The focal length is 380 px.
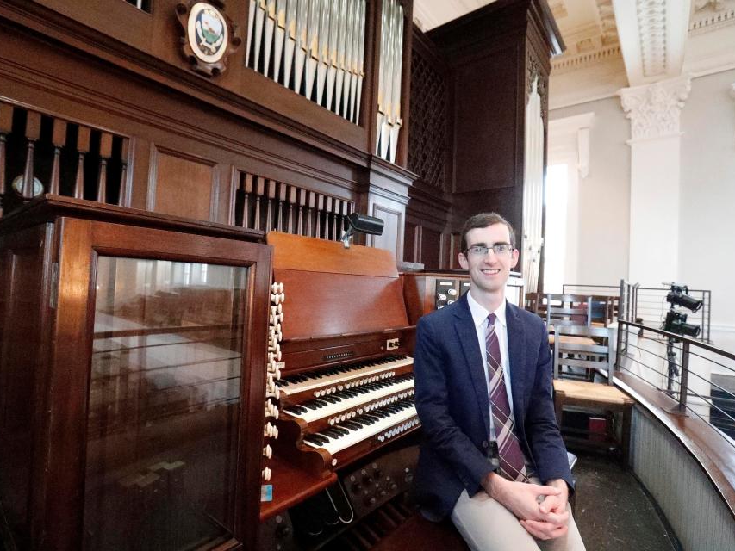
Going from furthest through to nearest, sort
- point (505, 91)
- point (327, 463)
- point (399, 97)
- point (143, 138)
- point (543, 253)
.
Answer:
point (543, 253) → point (505, 91) → point (399, 97) → point (143, 138) → point (327, 463)

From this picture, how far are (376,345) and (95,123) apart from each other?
1.80 metres

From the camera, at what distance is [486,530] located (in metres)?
1.29

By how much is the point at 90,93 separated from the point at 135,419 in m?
1.41

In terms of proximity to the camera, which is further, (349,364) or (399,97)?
(399,97)

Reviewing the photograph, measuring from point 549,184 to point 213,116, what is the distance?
8941 mm

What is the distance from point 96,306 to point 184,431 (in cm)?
48

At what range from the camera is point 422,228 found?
4339mm

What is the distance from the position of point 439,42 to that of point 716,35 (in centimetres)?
665

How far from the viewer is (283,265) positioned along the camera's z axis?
193 cm

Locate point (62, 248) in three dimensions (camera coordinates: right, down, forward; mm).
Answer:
(-696, -62, 862)

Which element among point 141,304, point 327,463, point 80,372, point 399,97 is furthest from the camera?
point 399,97

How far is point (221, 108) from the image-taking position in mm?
2016

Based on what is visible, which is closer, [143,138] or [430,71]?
[143,138]

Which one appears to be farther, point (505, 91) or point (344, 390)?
point (505, 91)

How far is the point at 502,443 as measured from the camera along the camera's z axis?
4.91 feet

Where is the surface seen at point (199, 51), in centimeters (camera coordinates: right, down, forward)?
(-82, -109, 184)

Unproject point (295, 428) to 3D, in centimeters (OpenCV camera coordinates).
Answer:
(-29, 62, 155)

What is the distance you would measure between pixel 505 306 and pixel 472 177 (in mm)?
3251

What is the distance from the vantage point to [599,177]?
334 inches

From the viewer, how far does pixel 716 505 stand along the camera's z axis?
6.93 ft

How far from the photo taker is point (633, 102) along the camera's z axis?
8072 mm

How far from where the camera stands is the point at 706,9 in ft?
23.8
